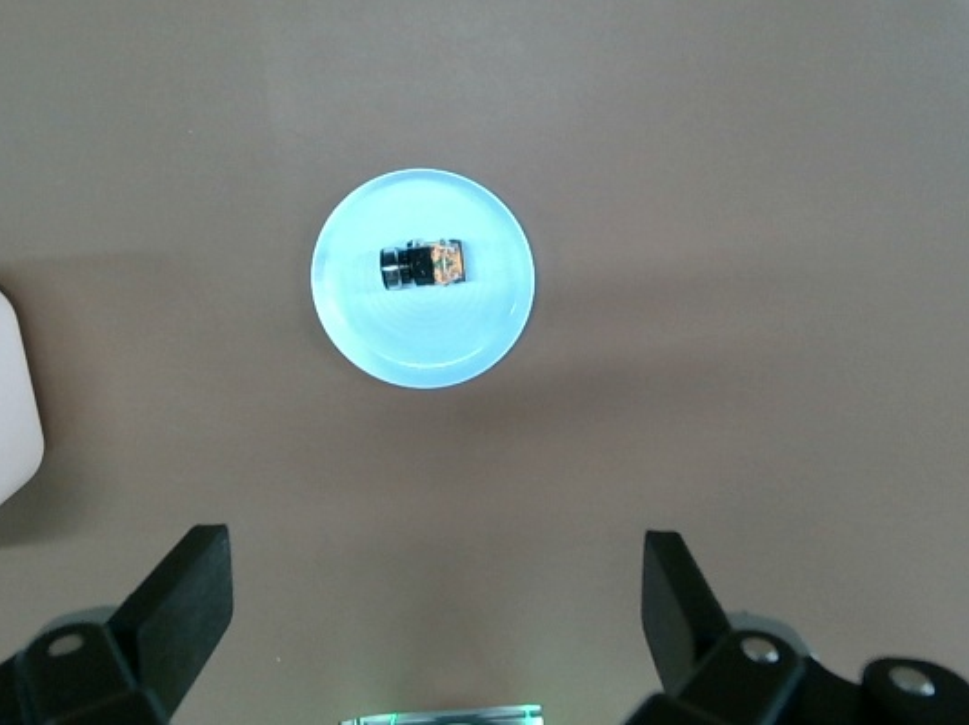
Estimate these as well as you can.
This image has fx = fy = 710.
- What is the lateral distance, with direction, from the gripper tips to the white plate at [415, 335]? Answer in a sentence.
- The left/right displacement of the white plate at [415, 335] relative to the tool tip is 1.9 in to the left.
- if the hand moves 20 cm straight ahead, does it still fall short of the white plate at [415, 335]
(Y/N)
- Y
